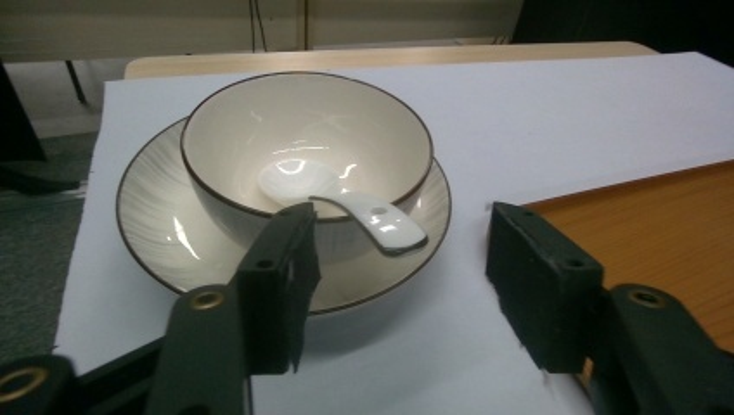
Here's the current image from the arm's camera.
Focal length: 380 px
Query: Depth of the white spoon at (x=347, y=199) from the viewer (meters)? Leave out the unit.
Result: 0.150
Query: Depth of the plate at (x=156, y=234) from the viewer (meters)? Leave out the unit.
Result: 0.191
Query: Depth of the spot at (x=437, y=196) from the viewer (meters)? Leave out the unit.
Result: 0.224
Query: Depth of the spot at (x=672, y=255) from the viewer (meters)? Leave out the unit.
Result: 0.244
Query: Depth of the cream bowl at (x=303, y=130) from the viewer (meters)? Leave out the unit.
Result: 0.213
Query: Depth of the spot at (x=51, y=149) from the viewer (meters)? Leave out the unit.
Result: 1.169
